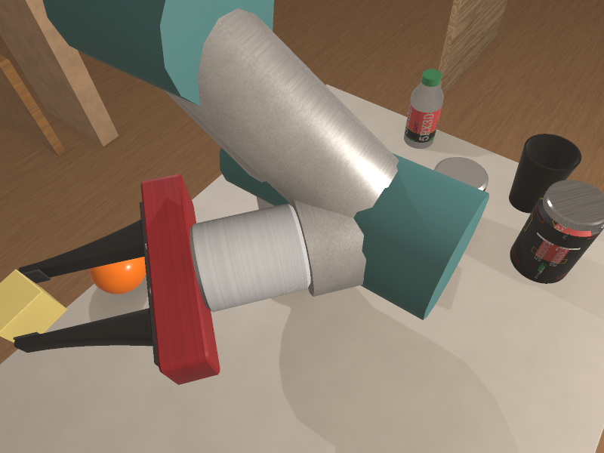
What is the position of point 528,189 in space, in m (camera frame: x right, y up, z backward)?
(0.340, 0.055, -0.670)

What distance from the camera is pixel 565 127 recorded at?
6.321 feet

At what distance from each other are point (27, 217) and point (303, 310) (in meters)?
1.572

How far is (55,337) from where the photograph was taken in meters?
0.293

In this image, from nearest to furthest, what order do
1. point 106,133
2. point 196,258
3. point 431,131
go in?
point 196,258 → point 431,131 → point 106,133

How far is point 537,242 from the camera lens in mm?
581

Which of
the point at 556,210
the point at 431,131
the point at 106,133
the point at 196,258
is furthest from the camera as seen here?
the point at 106,133

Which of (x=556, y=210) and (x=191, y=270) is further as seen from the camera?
(x=556, y=210)

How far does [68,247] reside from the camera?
1.657m

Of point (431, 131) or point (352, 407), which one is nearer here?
point (352, 407)

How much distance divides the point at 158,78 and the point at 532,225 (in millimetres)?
505

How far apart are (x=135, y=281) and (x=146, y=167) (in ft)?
4.516

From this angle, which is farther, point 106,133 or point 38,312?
point 106,133

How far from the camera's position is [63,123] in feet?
6.896

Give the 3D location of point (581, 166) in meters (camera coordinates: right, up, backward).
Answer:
(1.116, 0.239, -1.783)

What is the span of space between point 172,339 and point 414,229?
0.549 ft

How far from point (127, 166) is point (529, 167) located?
166.2 cm

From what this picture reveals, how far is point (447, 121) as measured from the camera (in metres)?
1.983

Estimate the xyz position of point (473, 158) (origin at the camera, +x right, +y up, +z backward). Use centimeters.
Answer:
(30.2, 12.1, -79.0)

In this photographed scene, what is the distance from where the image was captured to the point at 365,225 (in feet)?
0.983

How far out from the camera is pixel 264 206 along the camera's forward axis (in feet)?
1.811

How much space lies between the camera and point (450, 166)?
0.629 meters

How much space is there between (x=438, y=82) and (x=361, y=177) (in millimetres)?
499
